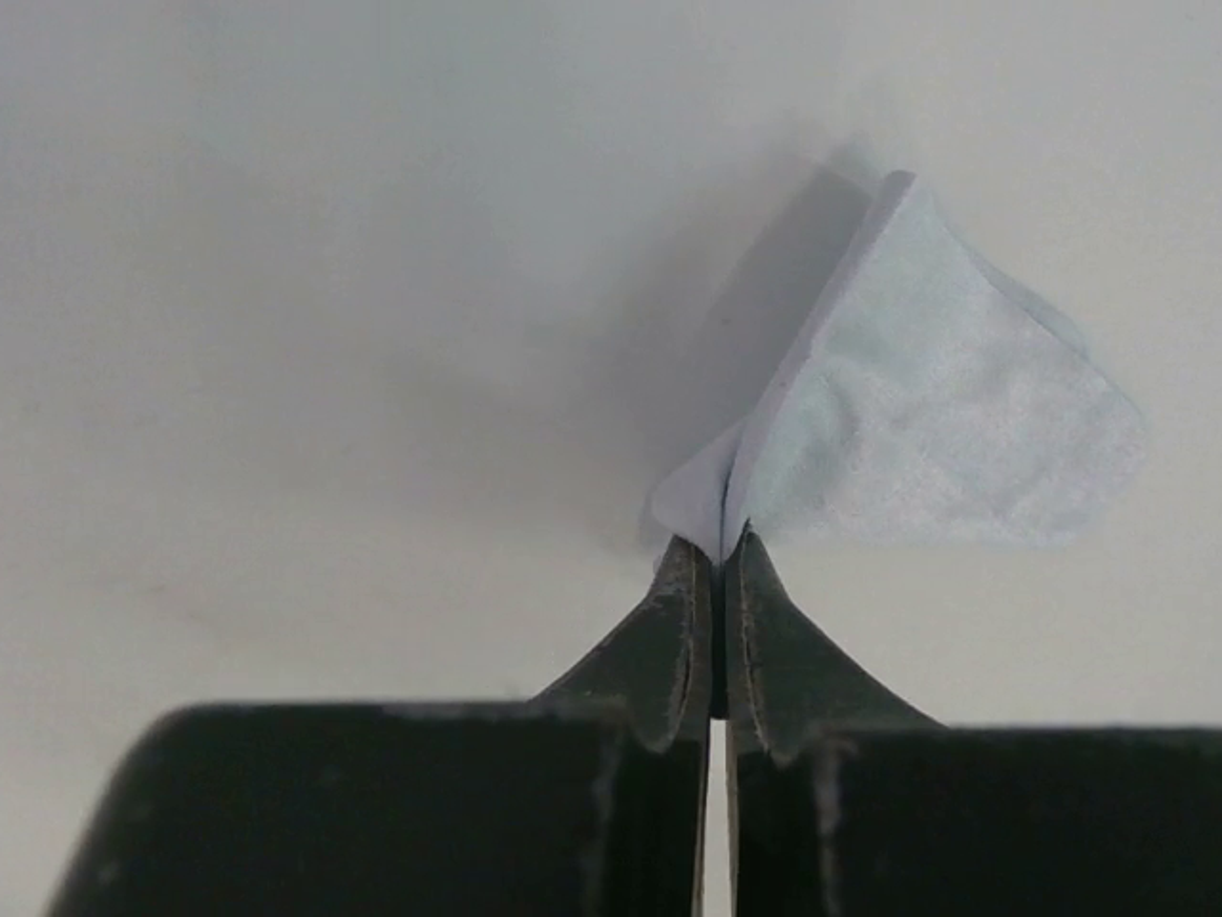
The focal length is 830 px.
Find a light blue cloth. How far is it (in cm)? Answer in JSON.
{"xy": [946, 428], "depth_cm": 14.8}
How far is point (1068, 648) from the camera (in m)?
0.164
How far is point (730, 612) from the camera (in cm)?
10.4
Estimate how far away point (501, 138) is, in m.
0.146
